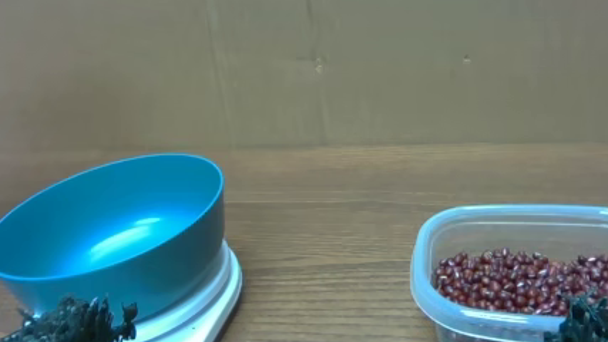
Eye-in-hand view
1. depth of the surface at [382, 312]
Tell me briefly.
In this image, the depth of the surface at [382, 312] is roughly 13.9 inches.
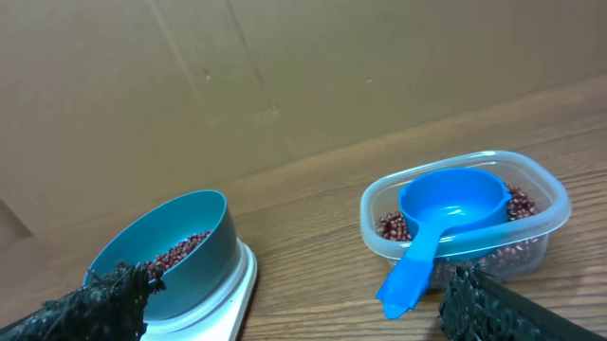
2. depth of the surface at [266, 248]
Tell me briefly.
In this image, the depth of the surface at [266, 248] is roughly 16.7 inches.
